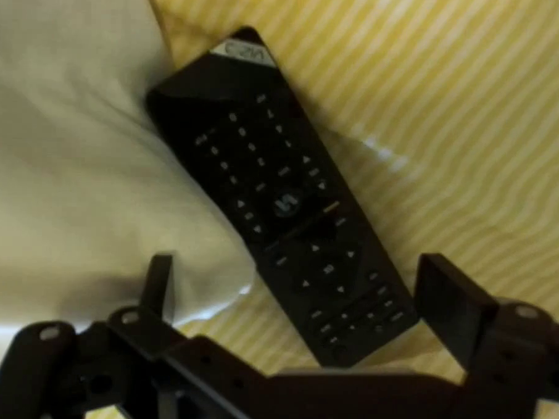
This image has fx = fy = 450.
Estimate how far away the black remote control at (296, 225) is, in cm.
20.6
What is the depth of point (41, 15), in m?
0.163
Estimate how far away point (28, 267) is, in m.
0.136
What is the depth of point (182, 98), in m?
0.185
